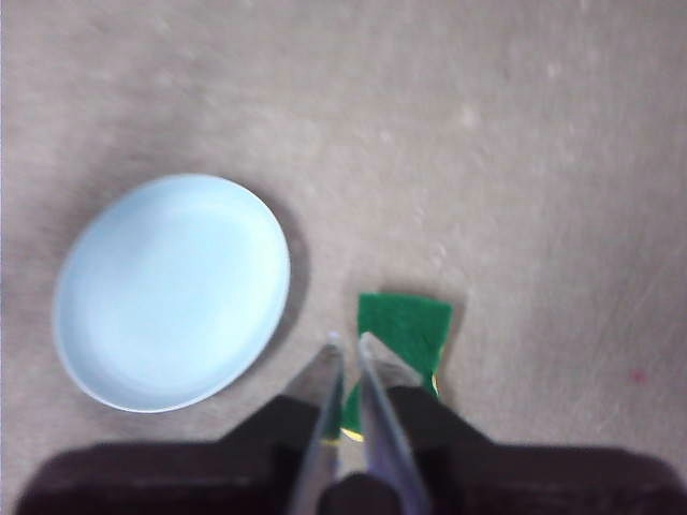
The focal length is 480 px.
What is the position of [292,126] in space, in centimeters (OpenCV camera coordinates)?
(-5.8, -12.7, 47.0)

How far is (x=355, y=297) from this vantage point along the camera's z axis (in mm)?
389

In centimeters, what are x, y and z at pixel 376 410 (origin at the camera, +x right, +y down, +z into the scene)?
(0.5, 3.1, 9.7)

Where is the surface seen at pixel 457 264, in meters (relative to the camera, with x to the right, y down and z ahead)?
(0.084, 0.007, 0.385)

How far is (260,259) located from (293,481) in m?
0.35

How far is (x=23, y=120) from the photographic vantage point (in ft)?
1.76

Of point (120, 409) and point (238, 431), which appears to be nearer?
point (238, 431)

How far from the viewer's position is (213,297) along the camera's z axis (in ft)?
1.33

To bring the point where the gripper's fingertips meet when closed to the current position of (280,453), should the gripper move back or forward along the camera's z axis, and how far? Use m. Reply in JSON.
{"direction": "back", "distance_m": 0.075}

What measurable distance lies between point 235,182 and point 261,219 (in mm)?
65

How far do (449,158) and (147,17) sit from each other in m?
0.40

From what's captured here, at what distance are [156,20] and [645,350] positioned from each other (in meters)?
0.59

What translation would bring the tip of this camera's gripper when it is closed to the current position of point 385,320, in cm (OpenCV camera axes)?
(2.4, 1.9, 20.6)

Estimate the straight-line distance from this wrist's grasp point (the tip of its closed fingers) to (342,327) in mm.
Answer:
250

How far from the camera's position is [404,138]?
0.44 meters

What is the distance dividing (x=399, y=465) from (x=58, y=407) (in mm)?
411

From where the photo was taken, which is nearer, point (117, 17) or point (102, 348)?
point (102, 348)

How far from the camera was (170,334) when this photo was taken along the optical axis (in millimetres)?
399

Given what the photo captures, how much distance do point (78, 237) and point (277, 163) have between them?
20.0 centimetres

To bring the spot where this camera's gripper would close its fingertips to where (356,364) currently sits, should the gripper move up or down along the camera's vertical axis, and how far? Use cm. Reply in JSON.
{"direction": "down", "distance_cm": 5.7}

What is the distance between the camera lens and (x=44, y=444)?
1.265ft

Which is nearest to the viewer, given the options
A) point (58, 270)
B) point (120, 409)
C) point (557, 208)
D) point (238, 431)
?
point (238, 431)

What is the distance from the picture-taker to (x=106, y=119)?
51.4cm

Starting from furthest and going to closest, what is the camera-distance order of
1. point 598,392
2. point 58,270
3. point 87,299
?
1. point 58,270
2. point 87,299
3. point 598,392

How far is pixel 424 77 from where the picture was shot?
0.46 m

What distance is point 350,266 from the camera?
0.40 metres

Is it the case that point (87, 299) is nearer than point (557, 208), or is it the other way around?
point (557, 208)
